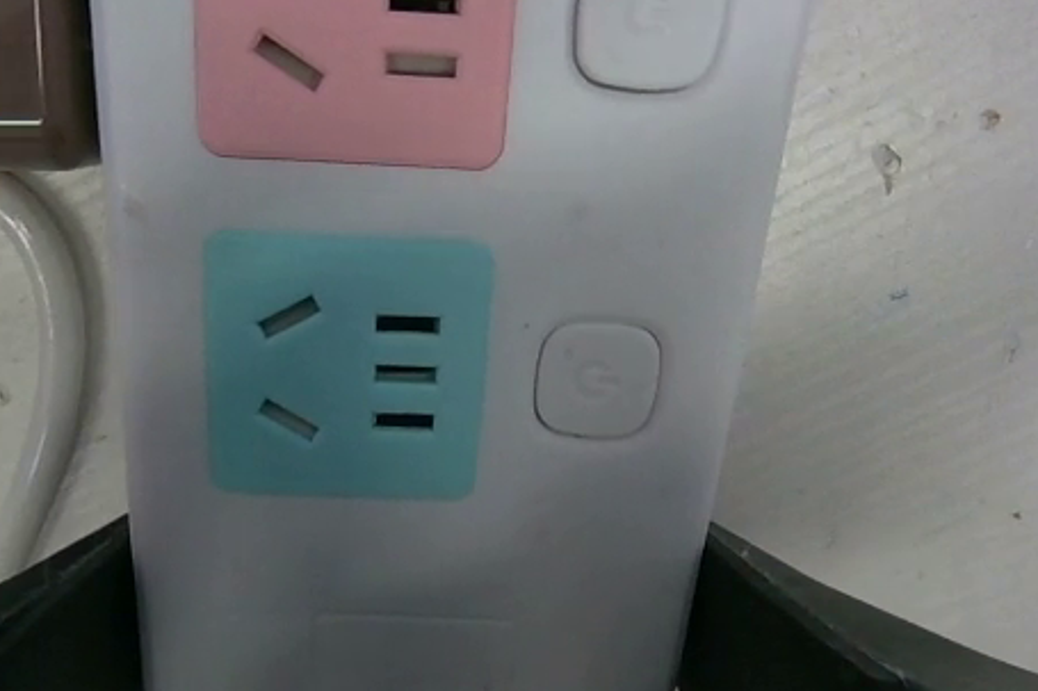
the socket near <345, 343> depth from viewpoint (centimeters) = 9.8
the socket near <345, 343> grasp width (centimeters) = 3.0
